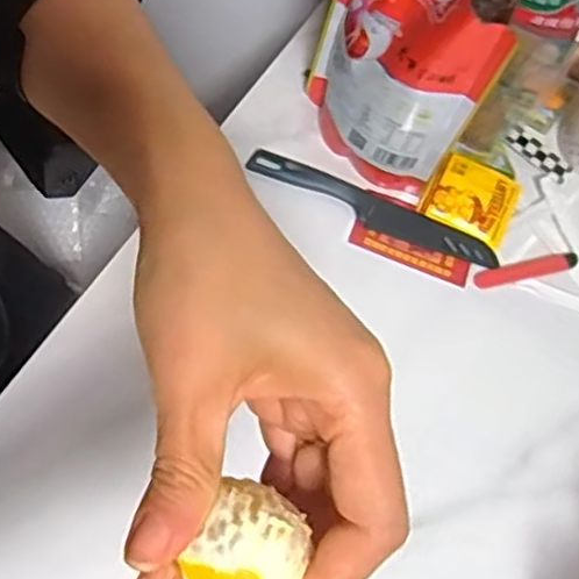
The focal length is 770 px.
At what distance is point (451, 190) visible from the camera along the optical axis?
63.4 cm

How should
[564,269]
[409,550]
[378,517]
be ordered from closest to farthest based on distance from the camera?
[378,517], [409,550], [564,269]

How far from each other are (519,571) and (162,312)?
1.281 feet

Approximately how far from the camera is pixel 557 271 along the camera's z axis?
24.74 inches

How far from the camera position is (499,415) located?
0.581 metres

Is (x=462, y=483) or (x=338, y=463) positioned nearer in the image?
(x=338, y=463)

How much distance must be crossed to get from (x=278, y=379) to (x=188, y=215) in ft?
0.176

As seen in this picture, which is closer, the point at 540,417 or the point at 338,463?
the point at 338,463

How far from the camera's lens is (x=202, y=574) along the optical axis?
22.3 centimetres

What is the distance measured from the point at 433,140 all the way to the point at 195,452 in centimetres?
40.2

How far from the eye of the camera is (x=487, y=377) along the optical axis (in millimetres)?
591

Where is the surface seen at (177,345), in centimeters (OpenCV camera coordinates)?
(-3.3, 1.6, 22.6)

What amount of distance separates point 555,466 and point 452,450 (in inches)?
2.60

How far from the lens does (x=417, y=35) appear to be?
50.6 cm

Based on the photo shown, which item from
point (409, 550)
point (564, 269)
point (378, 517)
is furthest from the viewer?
point (564, 269)

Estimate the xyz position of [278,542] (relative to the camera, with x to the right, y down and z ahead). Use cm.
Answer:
(-0.5, 6.7, 22.5)

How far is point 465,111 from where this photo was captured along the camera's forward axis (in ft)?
1.774

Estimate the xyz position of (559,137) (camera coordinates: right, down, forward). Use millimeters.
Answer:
(212, -127, 670)

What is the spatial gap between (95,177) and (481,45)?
0.463 meters

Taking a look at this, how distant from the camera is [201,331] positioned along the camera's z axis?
8.89 inches

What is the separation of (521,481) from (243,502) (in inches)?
14.87

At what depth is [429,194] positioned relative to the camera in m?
0.634

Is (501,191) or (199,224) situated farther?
(501,191)
